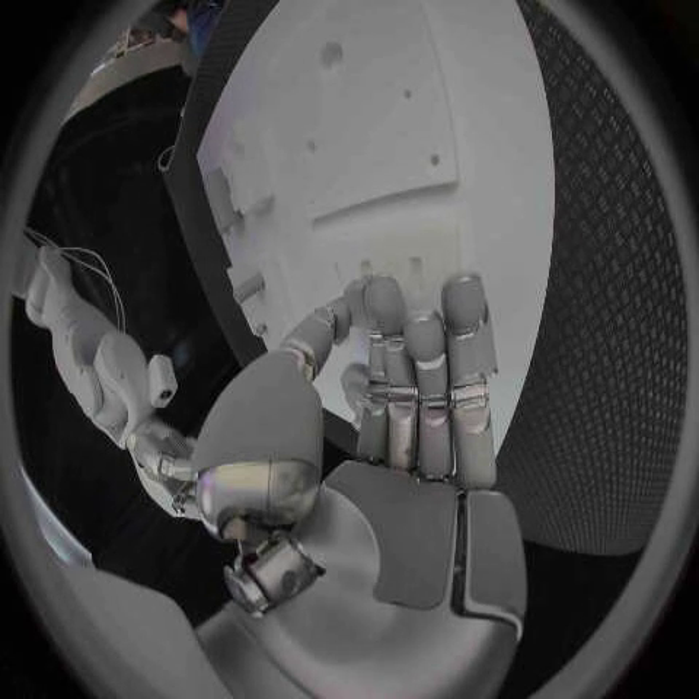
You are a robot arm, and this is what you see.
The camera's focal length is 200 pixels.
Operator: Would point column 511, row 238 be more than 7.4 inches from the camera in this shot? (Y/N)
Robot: N
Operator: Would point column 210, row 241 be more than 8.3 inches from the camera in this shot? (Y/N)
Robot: Y
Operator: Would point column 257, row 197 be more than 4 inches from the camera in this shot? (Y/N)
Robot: Y
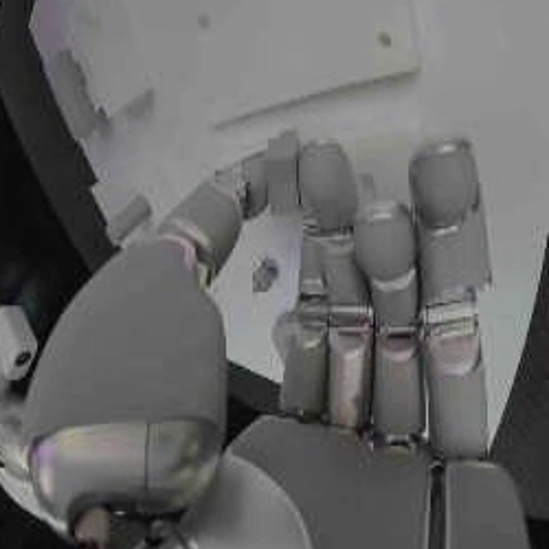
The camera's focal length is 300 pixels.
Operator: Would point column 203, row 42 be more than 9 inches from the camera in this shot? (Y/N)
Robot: N
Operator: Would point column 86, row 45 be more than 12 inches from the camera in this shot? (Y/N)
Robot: N
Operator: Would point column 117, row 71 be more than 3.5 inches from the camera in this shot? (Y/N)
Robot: Y
